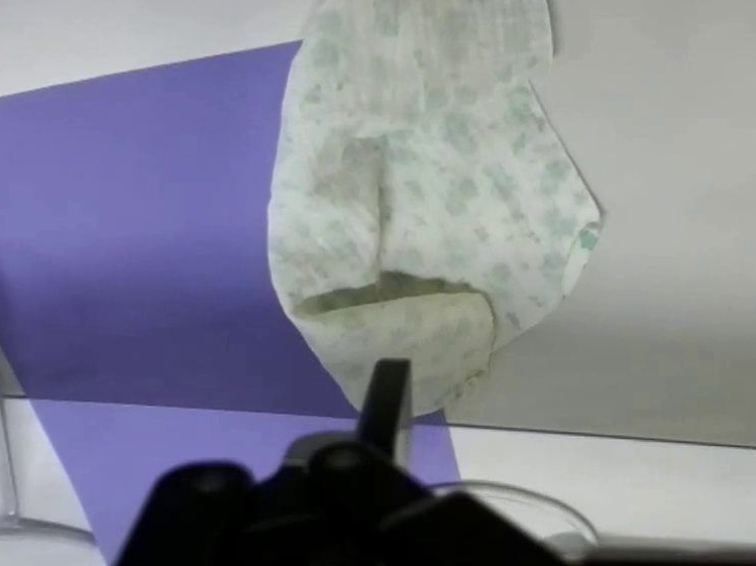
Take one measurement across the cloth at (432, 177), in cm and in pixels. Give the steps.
Actual size ≈ 18.7 cm
Endpoints: (274, 177), (580, 177)
Size in the image = 580 − 274 = 306 px
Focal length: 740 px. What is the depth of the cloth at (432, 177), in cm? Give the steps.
Depth = focal length × actual size / size in the image = 740 × 18.7 / 306 = 45.2 cm
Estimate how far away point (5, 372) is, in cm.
47.2
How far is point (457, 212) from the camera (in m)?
0.462
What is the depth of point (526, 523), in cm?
56.6
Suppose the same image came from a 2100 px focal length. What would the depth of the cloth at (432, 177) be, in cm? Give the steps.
Depth = focal length × actual size / size in the image = 2100 × 18.7 / 306 = 128.3 cm
